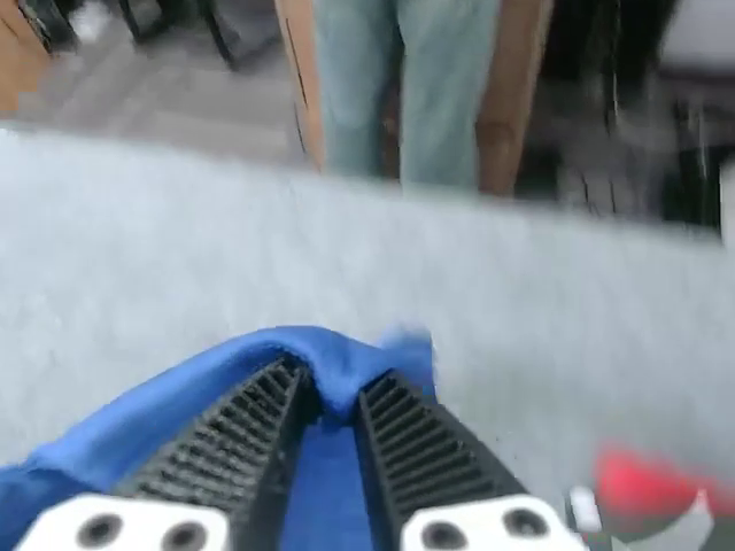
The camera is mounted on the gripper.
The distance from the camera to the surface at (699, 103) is 1.20 m.
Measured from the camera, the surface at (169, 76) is 1.68 m away.
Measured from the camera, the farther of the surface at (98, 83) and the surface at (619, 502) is the surface at (98, 83).
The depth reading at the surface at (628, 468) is 0.28 m.
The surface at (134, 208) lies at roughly 0.42 m from the camera.
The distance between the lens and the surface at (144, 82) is 1.69 m.
